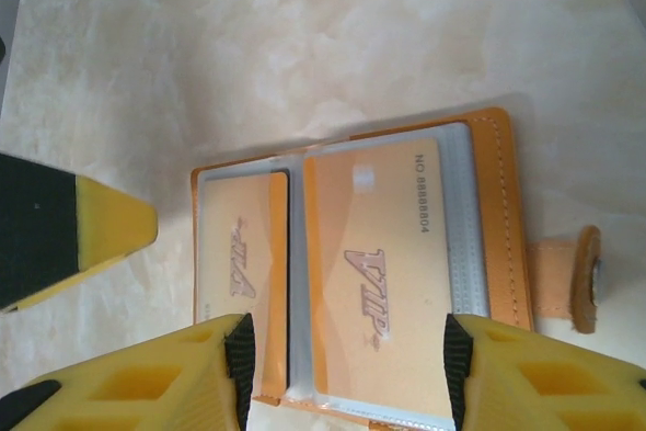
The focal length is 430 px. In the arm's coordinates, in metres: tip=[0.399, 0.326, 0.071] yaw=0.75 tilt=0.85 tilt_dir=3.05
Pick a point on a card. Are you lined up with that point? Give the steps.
Card: pixel (375, 201)
Going straight down, the gripper lands at: (445, 305)
Gap right in the image ≈ -0.023 m
Gap up in the image ≈ 0.032 m
Image right, in the arm's axes = (cos(yaw), sin(yaw)) = (cos(0.75), sin(0.75)) = (0.732, 0.682)
Image up, in the arm's axes = (-sin(yaw), cos(yaw)) = (-0.682, 0.732)
Move = gap right × image right + gap up × image up = -0.023 × (0.732, 0.682) + 0.032 × (-0.682, 0.732) = (-0.039, 0.008) m
Target = tip + move = (0.399, 0.326) + (-0.039, 0.008) = (0.360, 0.334) m
Length of the move = √((-0.039)² + 0.008²) = 0.040 m
Lined up (within 0.02 m)? 0.040 ≥ 0.02, so no
